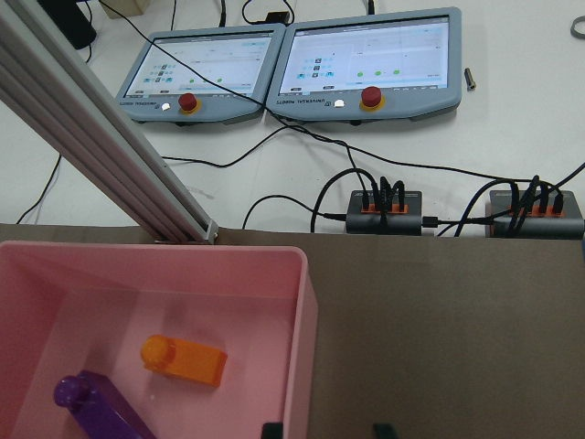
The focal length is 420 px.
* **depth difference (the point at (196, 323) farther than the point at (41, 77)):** 6.8 inches
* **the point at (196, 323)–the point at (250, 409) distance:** 4.2 inches
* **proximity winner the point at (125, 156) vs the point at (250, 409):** the point at (125, 156)
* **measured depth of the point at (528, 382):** 13.7 inches
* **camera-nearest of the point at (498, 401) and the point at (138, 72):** the point at (498, 401)
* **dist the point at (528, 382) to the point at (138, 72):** 31.5 inches
